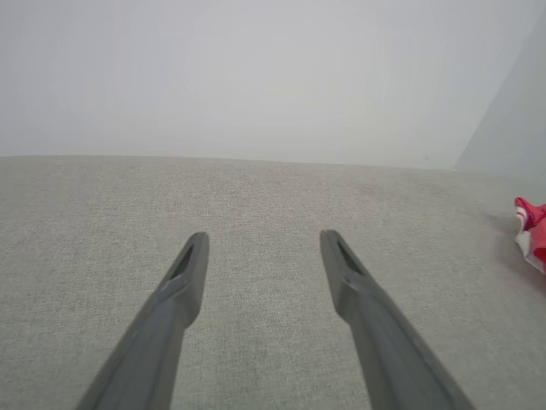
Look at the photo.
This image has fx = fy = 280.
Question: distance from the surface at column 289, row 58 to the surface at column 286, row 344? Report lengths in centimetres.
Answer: roughly 47.2 centimeters

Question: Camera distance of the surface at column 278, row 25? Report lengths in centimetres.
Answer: roughly 45.7 centimeters

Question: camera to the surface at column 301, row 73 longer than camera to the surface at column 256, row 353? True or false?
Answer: true

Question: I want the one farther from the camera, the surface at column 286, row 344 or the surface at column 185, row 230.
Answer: the surface at column 185, row 230

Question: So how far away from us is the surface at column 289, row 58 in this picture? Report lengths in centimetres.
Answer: roughly 49.4 centimeters

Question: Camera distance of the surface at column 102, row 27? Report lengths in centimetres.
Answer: roughly 40.0 centimeters

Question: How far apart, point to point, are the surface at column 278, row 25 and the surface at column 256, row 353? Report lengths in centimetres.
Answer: roughly 48.5 centimeters

